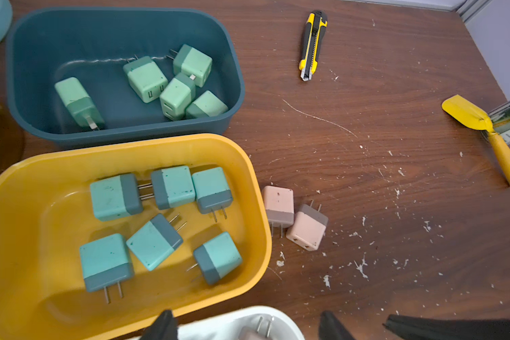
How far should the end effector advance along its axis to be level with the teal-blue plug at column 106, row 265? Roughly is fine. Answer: 4 inches
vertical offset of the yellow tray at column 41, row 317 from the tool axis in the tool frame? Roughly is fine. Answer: Down by 4 inches
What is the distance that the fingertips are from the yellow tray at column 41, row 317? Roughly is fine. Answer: 9 inches
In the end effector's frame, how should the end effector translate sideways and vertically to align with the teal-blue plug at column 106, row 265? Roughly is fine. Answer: Left by 5 inches / down by 3 inches
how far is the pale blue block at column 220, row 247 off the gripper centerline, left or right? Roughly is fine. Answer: Left by 1 inch
